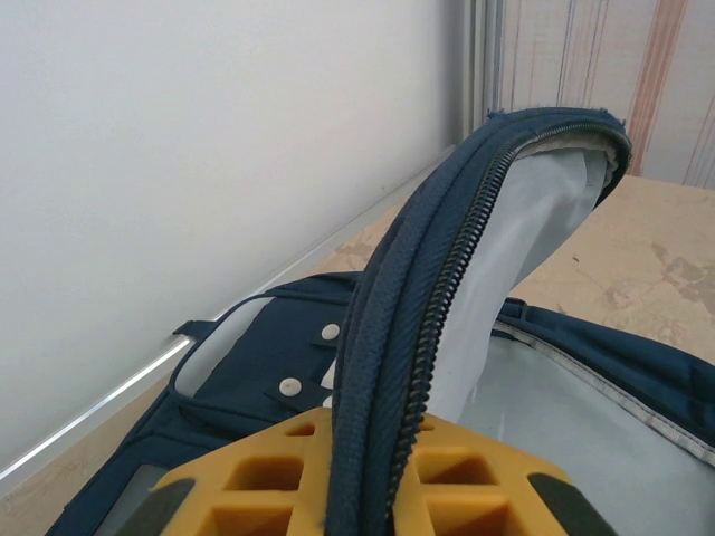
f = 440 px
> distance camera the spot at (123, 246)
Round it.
Approximately 43 cm.
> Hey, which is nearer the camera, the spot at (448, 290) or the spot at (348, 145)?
The spot at (448, 290).
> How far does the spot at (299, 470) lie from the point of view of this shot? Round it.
Approximately 7 cm.
